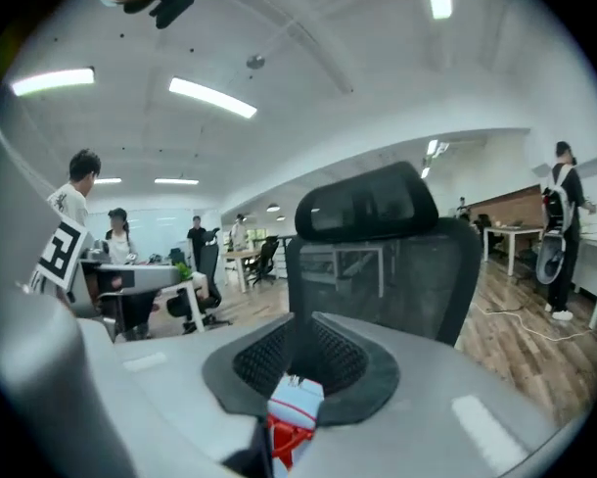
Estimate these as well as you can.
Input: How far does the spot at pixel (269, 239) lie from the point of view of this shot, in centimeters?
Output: ~288.9 cm
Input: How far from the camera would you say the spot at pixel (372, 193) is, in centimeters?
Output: ~30.2 cm
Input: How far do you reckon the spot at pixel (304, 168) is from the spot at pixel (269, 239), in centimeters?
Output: ~154.9 cm
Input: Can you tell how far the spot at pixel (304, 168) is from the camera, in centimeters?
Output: ~274.1 cm
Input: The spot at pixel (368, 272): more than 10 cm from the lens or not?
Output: yes
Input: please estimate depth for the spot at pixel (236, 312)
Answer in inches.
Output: ~78.0 in
